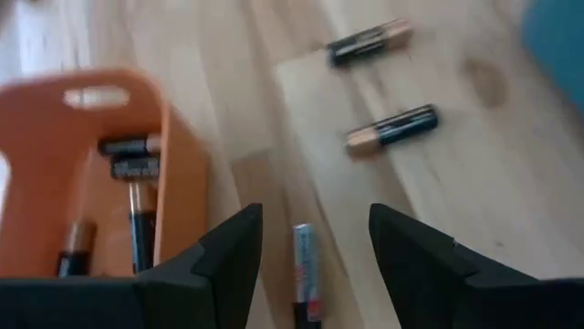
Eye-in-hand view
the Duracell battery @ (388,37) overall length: 5.2 cm
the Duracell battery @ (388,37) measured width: 1.5 cm
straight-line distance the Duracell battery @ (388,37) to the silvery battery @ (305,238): 12.7 cm
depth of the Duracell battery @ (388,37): 17.6 cm
